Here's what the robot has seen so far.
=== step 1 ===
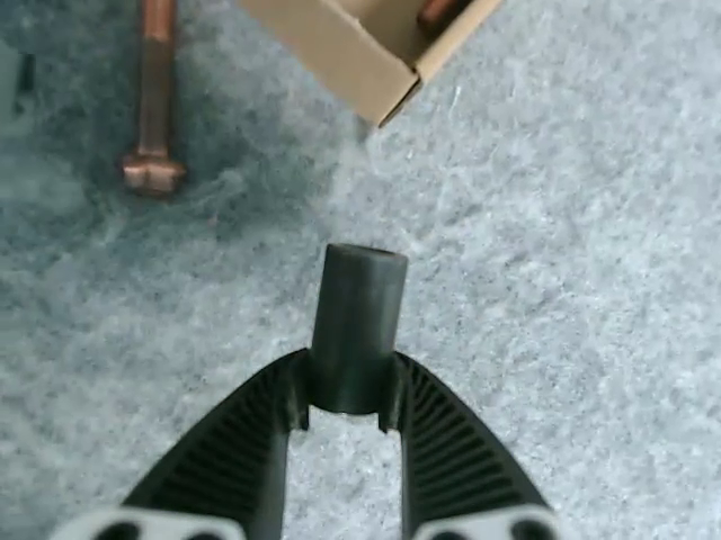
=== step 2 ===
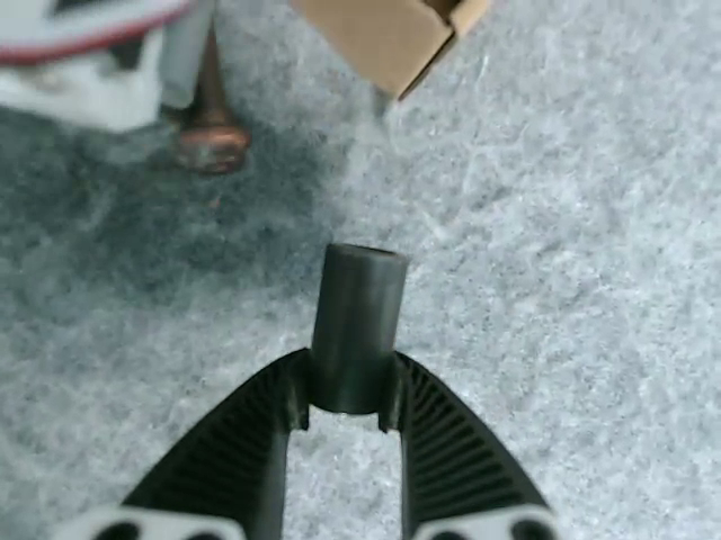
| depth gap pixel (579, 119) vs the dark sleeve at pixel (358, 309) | 3.0in |
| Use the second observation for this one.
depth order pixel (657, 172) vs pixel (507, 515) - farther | pixel (657, 172) |
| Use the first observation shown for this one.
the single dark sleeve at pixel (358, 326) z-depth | 4.5in |
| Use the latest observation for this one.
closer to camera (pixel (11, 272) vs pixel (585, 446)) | pixel (11, 272) |
